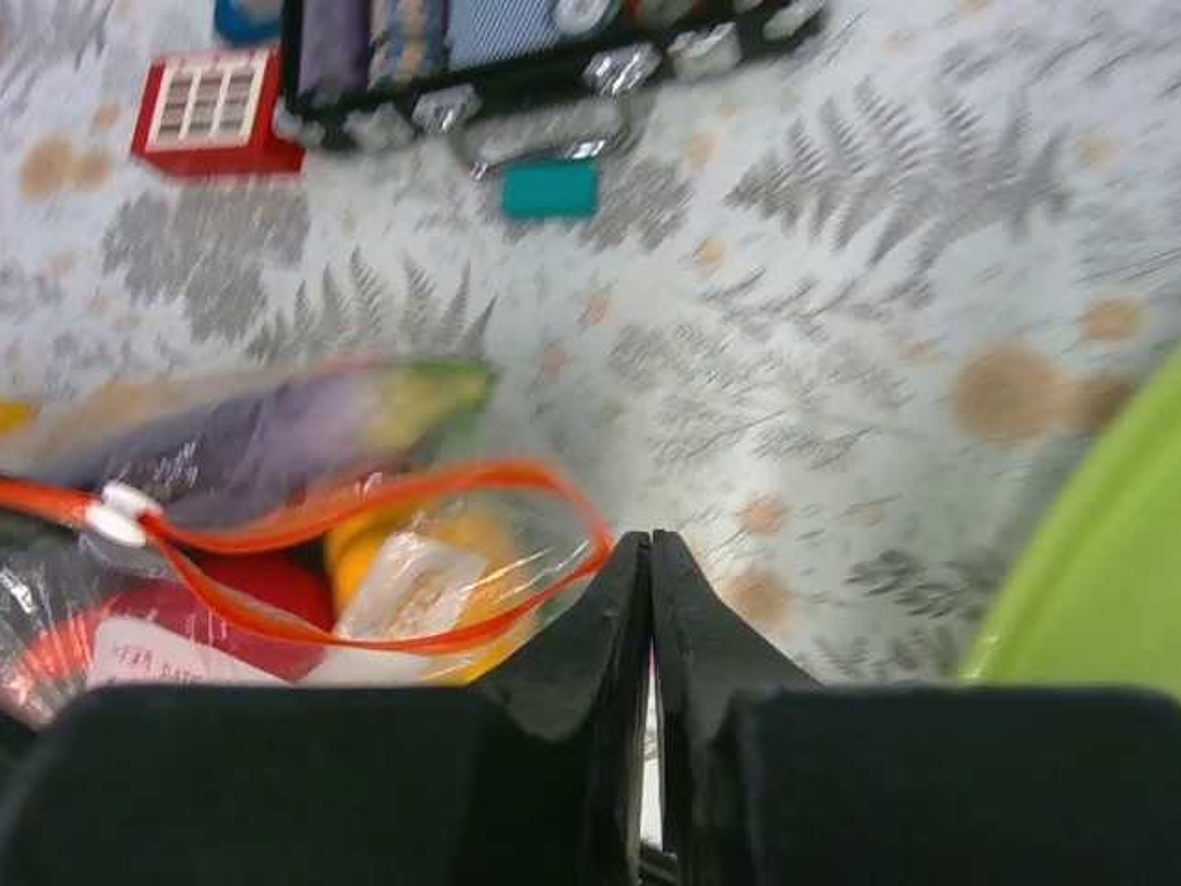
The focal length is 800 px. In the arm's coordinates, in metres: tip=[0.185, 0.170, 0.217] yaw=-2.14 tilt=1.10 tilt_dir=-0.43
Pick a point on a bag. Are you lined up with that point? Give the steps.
Bag: pixel (318, 562)
Where the gripper would land if lowered vertically: (784, 592)
Error right in the picture ~ -0.108 m
Error up in the picture ~ 0.003 m
Picture right, in the arm's axes = (cos(yaw), sin(yaw)) = (cos(-2.14), sin(-2.14)) = (-0.539, -0.842)
Picture up, in the arm's axes = (-sin(yaw), cos(yaw)) = (0.842, -0.539)
Move = error right * picture right + error up * picture up = -0.108 * (-0.539, -0.842) + 0.003 * (0.842, -0.539) = (0.061, 0.089) m
Target = tip + move = (0.185, 0.170) + (0.061, 0.089) = (0.246, 0.259) m
Length of the move = sqrt(0.061**2 + 0.089**2) = 0.108 m
Lined up (within 0.02 m)? 0.108 >= 0.02, so no
